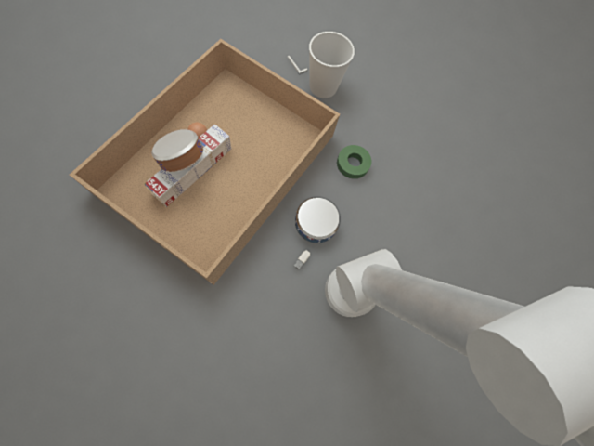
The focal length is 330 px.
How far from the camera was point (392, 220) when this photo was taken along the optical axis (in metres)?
0.67

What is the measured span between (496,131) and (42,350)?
1.00 m

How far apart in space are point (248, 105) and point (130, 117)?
0.25 m

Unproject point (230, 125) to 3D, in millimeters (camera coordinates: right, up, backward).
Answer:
(-142, 207, -703)

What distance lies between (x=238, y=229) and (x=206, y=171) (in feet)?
0.46

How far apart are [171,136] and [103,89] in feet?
0.84

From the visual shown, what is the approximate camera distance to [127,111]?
2.284 ft

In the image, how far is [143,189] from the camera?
639 mm

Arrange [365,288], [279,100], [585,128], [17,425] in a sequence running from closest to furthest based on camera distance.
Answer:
[365,288]
[17,425]
[279,100]
[585,128]

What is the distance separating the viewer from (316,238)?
60.6cm

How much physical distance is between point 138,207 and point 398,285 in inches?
19.65

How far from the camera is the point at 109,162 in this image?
2.014 ft

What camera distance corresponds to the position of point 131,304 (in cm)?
57.1

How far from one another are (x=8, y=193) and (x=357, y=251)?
2.191 feet

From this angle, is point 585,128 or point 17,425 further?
point 585,128

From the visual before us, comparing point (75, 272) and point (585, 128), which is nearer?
point (75, 272)

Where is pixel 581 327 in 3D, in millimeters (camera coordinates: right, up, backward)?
(166, -61, -192)

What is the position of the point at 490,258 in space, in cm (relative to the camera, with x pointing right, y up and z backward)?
(38.7, -7.1, -65.7)

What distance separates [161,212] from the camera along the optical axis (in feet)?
2.06

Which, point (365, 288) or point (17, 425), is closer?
point (365, 288)

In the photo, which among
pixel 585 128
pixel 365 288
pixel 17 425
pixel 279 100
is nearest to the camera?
pixel 365 288

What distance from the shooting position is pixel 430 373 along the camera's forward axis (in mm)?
576

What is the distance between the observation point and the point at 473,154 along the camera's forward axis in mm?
736
